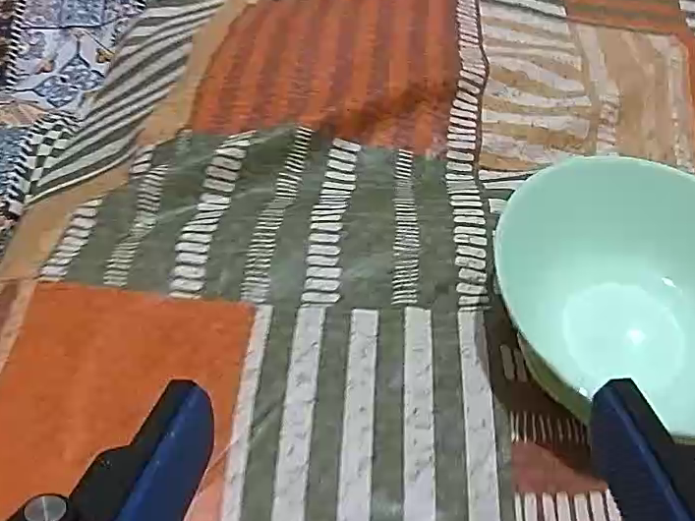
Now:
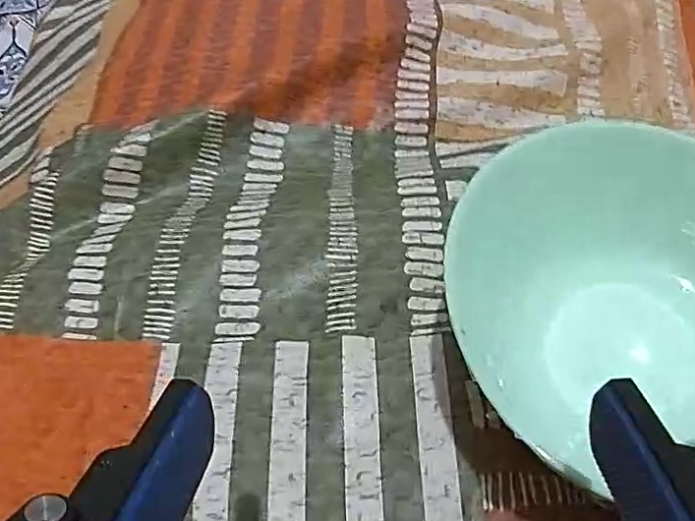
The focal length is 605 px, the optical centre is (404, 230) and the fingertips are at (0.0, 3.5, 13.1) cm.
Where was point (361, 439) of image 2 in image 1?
[417, 384]
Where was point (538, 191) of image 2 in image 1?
[563, 205]
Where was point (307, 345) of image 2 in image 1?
[377, 313]
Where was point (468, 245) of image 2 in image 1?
[509, 244]
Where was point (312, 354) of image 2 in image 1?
[381, 319]
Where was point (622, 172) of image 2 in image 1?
[632, 198]
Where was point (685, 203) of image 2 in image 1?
[678, 224]
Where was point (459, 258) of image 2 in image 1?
[502, 253]
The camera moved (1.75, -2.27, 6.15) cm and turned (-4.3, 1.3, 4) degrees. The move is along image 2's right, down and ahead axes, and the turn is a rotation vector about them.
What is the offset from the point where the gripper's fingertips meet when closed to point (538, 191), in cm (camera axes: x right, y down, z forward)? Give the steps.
In image 1: (563, 205)
Lens distortion: small
Corrected for the turn = (563, 205) rotated by (4.3, -1.3, -4) degrees = (546, 149)
Parallax in y = 149 − 191 = -42 px
Pixels from centre = 149 − 230 = -81 px
Depth = (focal length × move down − pixels from centre × move ahead) ÷ parallax = (605 × (-2.27) − (-81) × 6.15) ÷ (-42) = (-1373.35 − (-498.15)) ÷ (-42) = -875.2 ÷ (-42) = 20.8 cm
Right of the camera = (x − centre x) × depth ÷ focal length = (538 − 404) × 20.8 ÷ 605 = 4.6 cm
Down from the camera = (y − centre y) × depth ÷ focal length = (191 − 230) × 20.8 ÷ 605 = -1.3 cm
From the fingertips = (right, down, depth) − fingertips = (4.6, -1.3, 20.8) − (0.0, 3.5, 13.1) = (4.6, -4.8, 7.7) cm
If I closed now, would that point be between the fingertips? no
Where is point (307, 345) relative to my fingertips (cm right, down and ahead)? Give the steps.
In image 1: (377, 313)
Lens distortion: small
Corrected for the turn = (377, 313) rotated by (4.3, -1.3, -4) degrees = (368, 269)
Parallax in y = 269 − 345 = -76 px
Pixels from centre = 269 − 230 = 39 px
Depth = (focal length × move down − pixels from centre × move ahead) ÷ parallax = (605 × (-2.27) − 39 × 6.15) ÷ (-76) = (-1373.35 − 239.85) ÷ (-76) = -1613.2 ÷ (-76) = 21.2 cm
Right of the camera = (x − centre x) × depth ÷ focal length = (307 − 404) × 21.2 ÷ 605 = -3.4 cm
Down from the camera = (y − centre y) × depth ÷ focal length = (345 − 230) × 21.2 ÷ 605 = 4.0 cm
From the fingertips = (right, down, depth) − fingertips = (-3.4, 4.0, 21.2) − (0.0, 3.5, 13.1) = (-3.4, 0.5, 8.1) cm
If I closed now, would that point be between the fingertips? no
